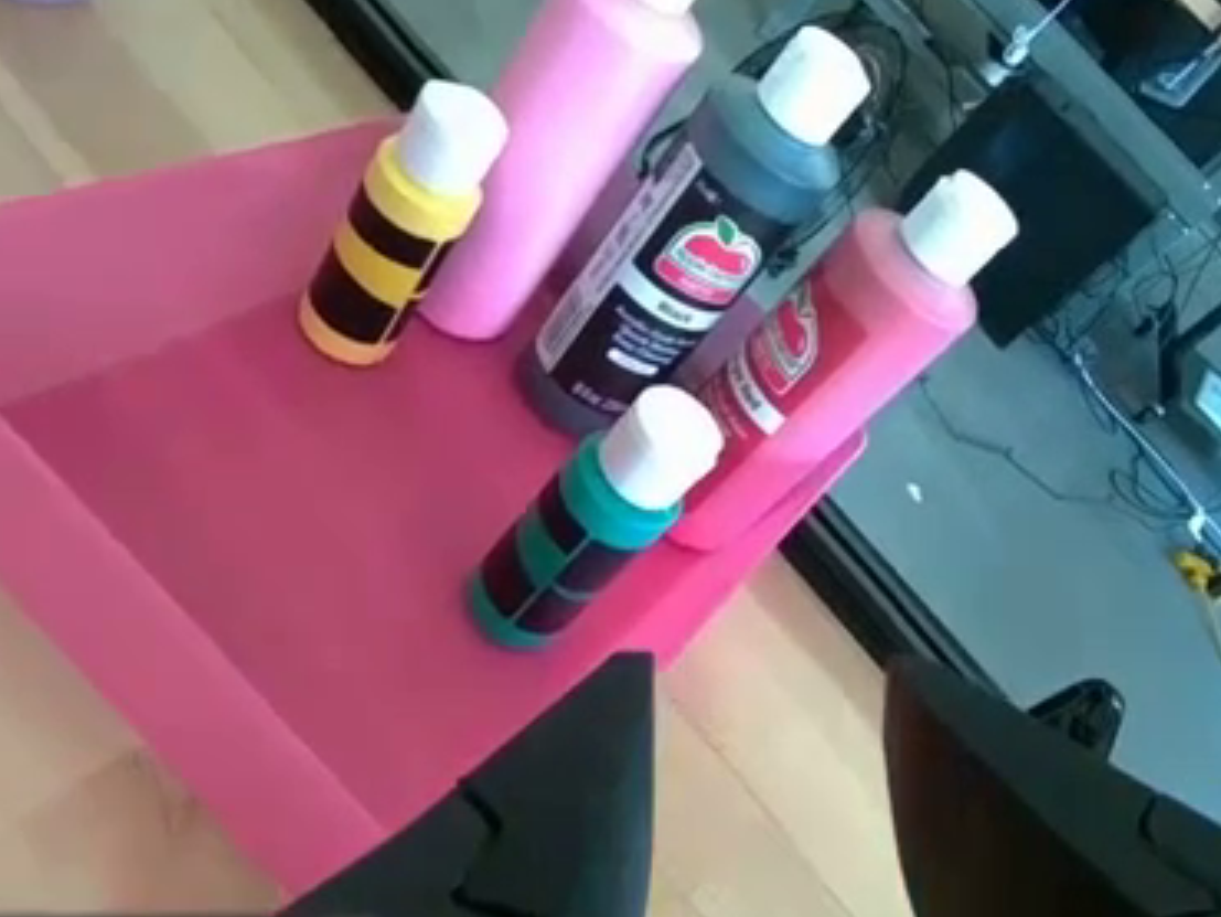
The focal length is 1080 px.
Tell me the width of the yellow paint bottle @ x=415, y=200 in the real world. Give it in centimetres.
Roughly 3.1 centimetres.
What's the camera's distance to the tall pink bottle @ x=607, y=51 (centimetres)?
Close to 31.7 centimetres.
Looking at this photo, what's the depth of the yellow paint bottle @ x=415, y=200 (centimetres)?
Roughly 31.8 centimetres from the viewpoint.
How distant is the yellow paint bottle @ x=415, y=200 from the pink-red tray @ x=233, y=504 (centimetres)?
Somewhere around 10.4 centimetres.
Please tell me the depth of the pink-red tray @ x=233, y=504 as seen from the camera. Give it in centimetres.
Somewhere near 31.3 centimetres.
